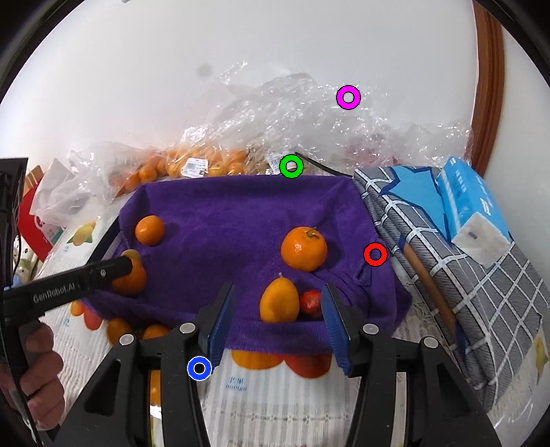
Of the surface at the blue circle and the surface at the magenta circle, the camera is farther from the surface at the magenta circle.
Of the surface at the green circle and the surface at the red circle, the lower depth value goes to the surface at the red circle.
